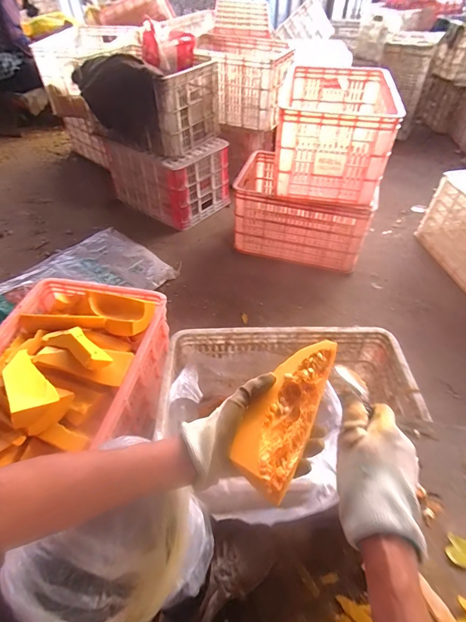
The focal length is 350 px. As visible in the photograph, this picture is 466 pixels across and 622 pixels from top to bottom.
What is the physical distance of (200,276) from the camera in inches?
53.39

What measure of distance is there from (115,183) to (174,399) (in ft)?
4.450

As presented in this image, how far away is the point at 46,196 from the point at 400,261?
1703mm

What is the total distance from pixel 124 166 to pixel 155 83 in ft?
1.615

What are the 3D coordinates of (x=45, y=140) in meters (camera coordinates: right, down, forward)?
(-1.143, -1.041, 2.138)

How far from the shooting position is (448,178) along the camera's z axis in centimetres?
140.7

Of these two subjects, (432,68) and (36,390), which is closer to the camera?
(36,390)

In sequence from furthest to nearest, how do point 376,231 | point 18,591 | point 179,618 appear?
1. point 376,231
2. point 179,618
3. point 18,591

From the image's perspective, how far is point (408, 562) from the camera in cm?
25.9

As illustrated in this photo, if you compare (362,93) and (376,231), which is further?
(376,231)

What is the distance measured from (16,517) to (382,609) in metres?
0.298

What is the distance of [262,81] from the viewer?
1486 millimetres

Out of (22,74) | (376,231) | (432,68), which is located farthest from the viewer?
(432,68)

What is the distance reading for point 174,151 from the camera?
1.415m

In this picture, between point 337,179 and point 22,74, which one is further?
point 22,74

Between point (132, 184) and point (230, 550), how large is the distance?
153.6 centimetres

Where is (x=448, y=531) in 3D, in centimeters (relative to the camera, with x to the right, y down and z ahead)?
(29.4, 30.1, 47.8)

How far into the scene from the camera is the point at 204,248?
151.1 centimetres

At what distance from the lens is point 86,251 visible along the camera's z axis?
1462 mm

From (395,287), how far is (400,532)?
1.263 meters

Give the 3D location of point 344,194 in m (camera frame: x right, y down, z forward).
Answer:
(0.371, -0.387, 1.161)

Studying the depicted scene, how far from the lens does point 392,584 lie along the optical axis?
24.6 centimetres

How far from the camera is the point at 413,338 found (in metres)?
1.212
